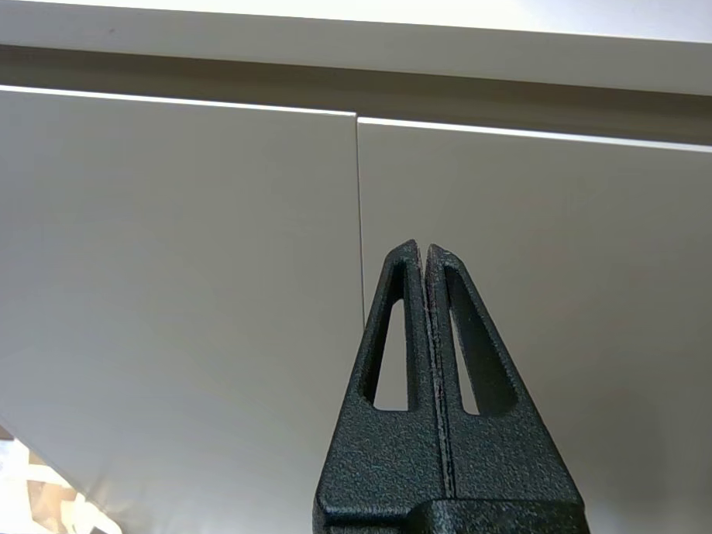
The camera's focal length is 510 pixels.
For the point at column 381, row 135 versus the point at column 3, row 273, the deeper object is the point at column 3, row 273.
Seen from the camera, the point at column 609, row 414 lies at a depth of 0.388 meters.
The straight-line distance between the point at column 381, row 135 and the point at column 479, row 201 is 0.064 meters.
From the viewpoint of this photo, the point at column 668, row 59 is 0.208 meters away.
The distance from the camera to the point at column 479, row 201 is 0.274 meters.
